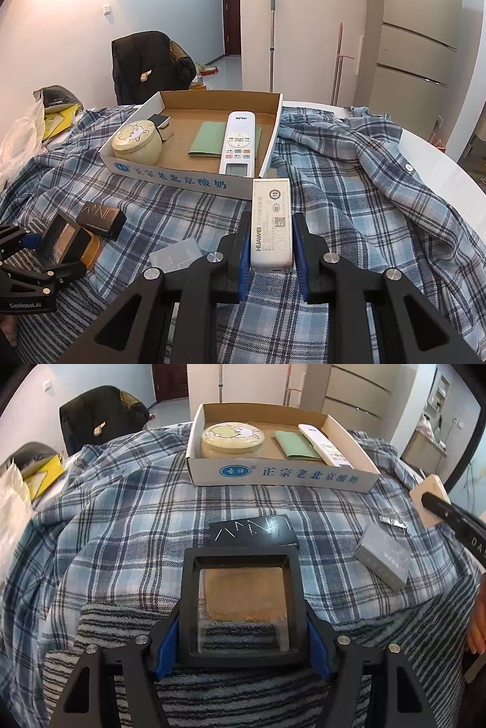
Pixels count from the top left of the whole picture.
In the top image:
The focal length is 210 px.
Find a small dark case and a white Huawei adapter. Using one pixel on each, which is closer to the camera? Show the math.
Small dark case: at (162, 122), depth ~ 28.6 cm
White Huawei adapter: at (272, 219), depth ~ 10.1 cm
Comparison: 10.1 < 28.6
Closer to the camera: white Huawei adapter
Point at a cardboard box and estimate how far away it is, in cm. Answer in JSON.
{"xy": [189, 178], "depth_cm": 21.4}
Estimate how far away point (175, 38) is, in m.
2.303
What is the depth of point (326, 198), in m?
0.210
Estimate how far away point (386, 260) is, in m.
0.164
